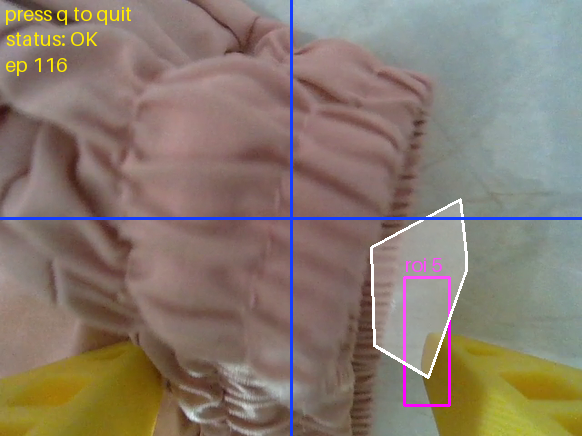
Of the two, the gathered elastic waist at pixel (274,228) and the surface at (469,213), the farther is the surface at (469,213).
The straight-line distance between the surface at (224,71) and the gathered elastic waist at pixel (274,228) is 29 millimeters.
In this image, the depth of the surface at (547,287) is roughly 85 millimeters.
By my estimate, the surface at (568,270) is 82 millimeters from the camera.
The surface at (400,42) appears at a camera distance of 76 millimeters.
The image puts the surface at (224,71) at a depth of 62 millimeters.
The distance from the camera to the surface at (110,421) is 68 millimeters.
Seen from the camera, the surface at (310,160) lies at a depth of 61 millimeters.
